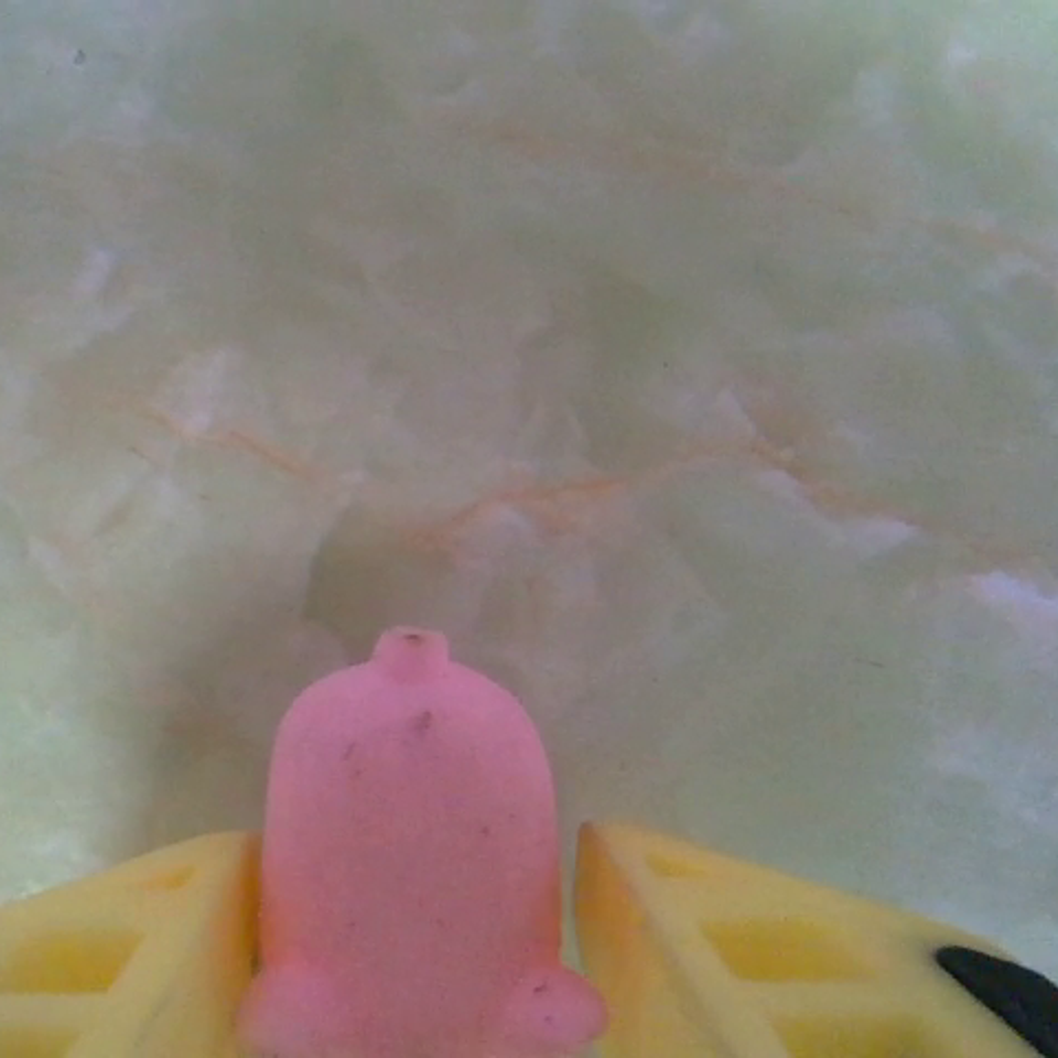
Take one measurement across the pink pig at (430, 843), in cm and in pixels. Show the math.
Physical size ≈ 2.9 cm
Endpoints: (263, 843), (558, 843)
Apparent size = 558 − 263 = 295 px
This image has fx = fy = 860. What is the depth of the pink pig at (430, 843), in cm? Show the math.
Distance from the camera = focal length × physical size / apparent size = 860 × 2.9 / 295 = 8.5 cm
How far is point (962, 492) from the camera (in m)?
0.11
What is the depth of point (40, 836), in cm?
9.9
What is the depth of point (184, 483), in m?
0.10
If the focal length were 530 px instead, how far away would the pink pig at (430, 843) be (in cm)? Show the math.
Distance from the camera = focal length × physical size / apparent size = 530 × 2.9 / 295 = 5.2 cm
